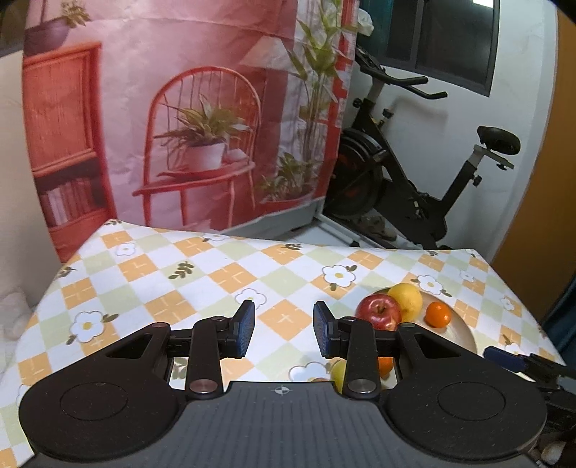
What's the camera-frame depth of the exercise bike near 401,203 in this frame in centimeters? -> 121 centimetres
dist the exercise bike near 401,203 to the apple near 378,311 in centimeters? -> 106 centimetres
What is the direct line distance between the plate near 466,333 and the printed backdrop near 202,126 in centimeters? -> 81 centimetres
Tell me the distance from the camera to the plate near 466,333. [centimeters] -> 31 centimetres
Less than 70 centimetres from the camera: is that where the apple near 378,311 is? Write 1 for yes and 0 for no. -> 1
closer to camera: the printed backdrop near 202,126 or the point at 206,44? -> the point at 206,44
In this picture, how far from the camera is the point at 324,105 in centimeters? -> 104 centimetres
